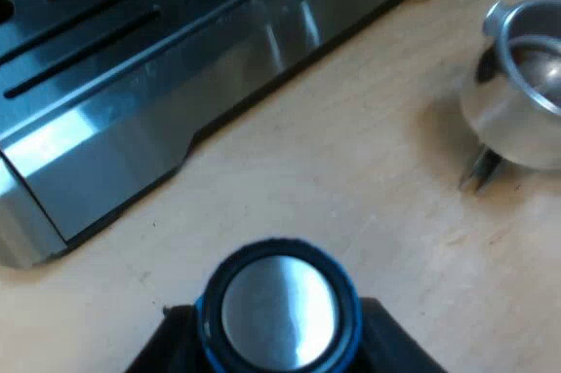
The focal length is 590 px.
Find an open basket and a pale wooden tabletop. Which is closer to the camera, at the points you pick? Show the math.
Open basket: pixel (523, 93), depth: about 20.5 cm
Pale wooden tabletop: pixel (346, 192), depth: about 26.2 cm
Depths: 20.5 < 26.2
Closer: open basket
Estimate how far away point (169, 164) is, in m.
0.24
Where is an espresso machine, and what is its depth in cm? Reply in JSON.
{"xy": [131, 93], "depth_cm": 21.5}
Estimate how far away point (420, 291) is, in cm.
24.1
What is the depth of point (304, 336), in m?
0.09
